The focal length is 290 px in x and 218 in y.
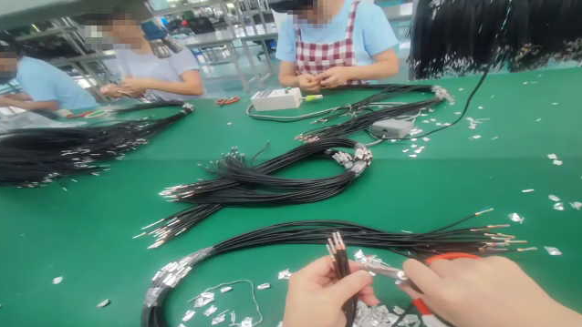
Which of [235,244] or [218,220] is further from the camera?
[218,220]

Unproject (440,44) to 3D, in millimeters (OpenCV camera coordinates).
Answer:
(728, -756, 1430)

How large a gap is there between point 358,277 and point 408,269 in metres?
0.045

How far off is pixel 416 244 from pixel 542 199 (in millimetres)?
238

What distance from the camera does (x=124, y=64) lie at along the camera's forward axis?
1492 millimetres

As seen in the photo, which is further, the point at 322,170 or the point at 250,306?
the point at 322,170

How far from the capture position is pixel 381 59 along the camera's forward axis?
44.23 inches

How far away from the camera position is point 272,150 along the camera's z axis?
71.8 centimetres

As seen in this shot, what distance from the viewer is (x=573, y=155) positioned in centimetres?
48.7

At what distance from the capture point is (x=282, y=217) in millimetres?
488

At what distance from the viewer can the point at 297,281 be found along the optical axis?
0.803 ft

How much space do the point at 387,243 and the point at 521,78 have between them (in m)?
0.880

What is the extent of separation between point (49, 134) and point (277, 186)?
93.3cm

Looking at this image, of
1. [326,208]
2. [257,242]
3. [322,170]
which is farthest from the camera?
[322,170]

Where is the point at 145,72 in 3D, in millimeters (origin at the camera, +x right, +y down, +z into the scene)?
(-657, -540, 1472)

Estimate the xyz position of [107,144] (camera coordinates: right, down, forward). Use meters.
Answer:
(-0.538, -0.067, 0.920)

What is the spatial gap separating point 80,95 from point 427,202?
2180mm

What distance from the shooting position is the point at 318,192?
0.519 metres

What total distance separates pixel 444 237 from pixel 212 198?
428 mm

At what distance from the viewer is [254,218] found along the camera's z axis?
0.500 meters

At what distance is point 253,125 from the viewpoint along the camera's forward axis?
943 mm

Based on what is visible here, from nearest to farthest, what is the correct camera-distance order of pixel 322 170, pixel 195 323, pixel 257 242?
pixel 195 323 → pixel 257 242 → pixel 322 170
